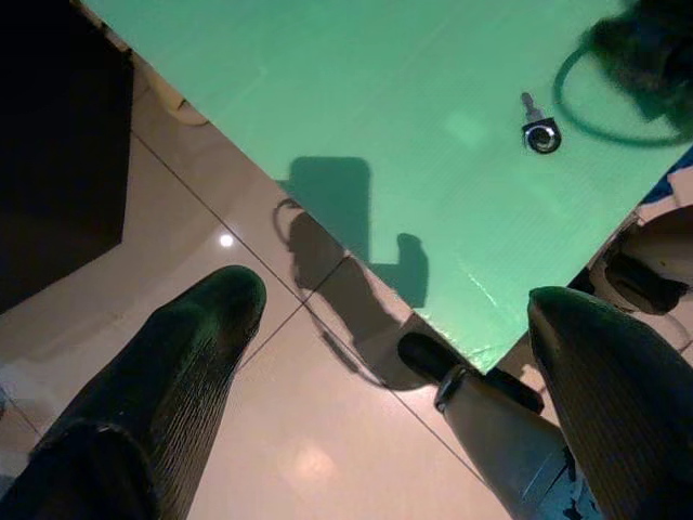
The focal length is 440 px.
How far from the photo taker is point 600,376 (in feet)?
0.238

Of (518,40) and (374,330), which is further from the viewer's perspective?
(374,330)

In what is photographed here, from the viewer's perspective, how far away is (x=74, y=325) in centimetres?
82.9

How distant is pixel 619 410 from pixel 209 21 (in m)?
0.298

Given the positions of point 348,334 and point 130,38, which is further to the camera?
point 348,334

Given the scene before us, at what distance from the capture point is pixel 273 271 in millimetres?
782

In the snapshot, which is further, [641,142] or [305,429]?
[305,429]

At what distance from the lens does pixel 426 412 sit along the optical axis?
0.741 metres

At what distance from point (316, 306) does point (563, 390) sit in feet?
2.282

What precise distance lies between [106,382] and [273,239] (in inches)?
29.00

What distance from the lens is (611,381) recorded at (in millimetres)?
70

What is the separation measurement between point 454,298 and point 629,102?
0.511 feet

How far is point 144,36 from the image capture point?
0.871 feet

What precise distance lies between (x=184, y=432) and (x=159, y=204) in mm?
842

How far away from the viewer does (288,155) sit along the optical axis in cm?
25.7

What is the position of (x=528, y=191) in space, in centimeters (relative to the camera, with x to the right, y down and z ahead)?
(10.2, -4.5, 25.0)

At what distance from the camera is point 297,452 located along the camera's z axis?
0.756 m

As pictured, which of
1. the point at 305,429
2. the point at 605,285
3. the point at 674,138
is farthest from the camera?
the point at 305,429

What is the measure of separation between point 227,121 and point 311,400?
593 millimetres

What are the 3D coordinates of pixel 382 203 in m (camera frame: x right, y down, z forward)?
(0.018, -0.038, 0.253)

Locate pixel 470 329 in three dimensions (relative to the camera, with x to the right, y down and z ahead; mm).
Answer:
(66, 34, 244)

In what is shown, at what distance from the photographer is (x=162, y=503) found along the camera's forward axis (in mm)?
64

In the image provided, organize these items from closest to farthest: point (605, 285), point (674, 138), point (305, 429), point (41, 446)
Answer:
point (41, 446) < point (674, 138) < point (605, 285) < point (305, 429)
